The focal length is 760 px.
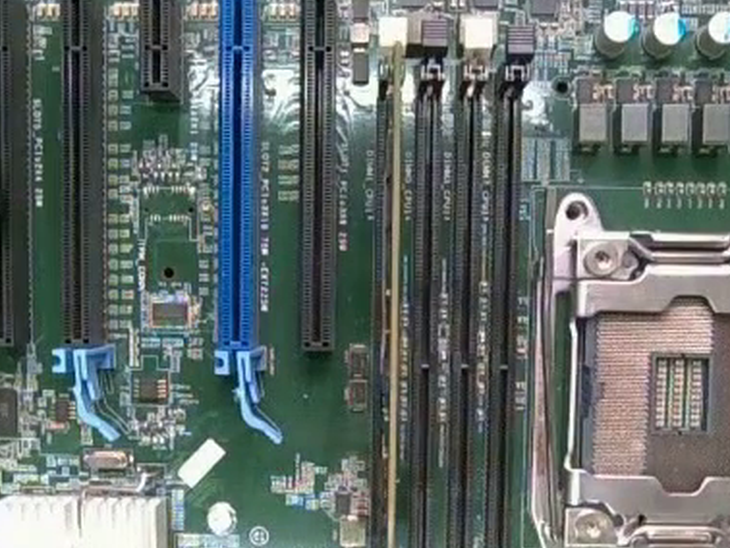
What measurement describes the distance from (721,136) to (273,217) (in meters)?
0.116

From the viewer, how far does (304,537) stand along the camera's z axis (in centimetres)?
20.0

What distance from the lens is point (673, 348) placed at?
19.9 centimetres

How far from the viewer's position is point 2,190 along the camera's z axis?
19.7 centimetres

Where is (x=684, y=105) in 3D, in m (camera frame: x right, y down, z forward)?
(0.081, -0.042, 0.198)

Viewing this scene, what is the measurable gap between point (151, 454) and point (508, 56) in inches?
5.38

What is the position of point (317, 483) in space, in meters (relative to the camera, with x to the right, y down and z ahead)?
(-0.013, 0.057, 0.200)

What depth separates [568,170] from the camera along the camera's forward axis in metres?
0.204

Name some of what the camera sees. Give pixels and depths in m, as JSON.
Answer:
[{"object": "green motherboard", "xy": [238, 498], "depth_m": 0.200}, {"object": "open processor socket", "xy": [682, 384], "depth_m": 0.200}, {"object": "ram", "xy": [389, 296], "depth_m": 0.200}]

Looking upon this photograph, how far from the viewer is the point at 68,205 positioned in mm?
198

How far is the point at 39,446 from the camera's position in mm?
201

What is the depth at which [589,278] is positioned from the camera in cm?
19.8

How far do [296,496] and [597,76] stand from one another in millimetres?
137

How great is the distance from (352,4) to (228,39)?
34mm

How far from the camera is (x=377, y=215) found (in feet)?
0.665
